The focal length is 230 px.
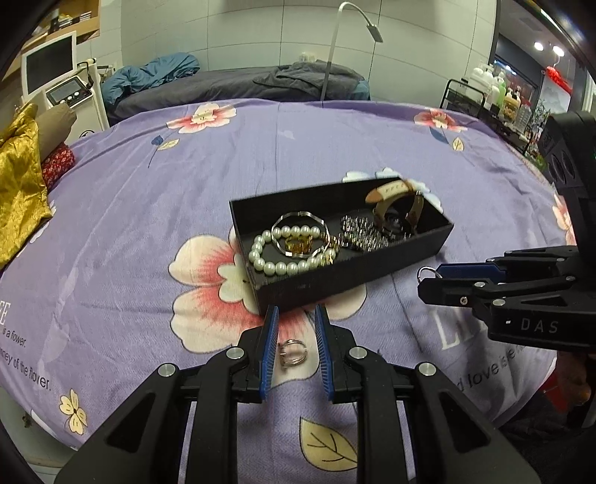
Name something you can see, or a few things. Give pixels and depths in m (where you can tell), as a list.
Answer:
- lamp [375,33]
- larger thin silver hoop [426,273]
- blue blanket [156,73]
- black box [346,285]: 0.177 m
- small silver ring [292,354]
- bottle cart [495,93]

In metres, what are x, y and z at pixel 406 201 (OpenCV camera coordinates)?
(0.130, -0.059, 0.247)

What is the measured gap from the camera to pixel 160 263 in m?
0.189

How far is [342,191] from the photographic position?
0.750 ft

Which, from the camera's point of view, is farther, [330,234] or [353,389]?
[330,234]

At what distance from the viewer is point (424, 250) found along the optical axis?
19.7 centimetres

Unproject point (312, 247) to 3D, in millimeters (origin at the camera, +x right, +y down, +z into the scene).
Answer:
(14, -4, 217)

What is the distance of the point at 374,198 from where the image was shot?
20.2cm

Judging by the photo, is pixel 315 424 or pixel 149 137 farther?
pixel 149 137

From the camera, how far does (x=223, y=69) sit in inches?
46.90

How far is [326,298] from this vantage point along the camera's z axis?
7.12 inches

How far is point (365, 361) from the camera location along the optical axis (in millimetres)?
74

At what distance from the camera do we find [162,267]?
185mm

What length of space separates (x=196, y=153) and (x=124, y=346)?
31.3cm

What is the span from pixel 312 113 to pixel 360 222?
0.371 metres

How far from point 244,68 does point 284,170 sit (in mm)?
1492

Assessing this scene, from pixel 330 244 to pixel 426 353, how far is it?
13.2 cm
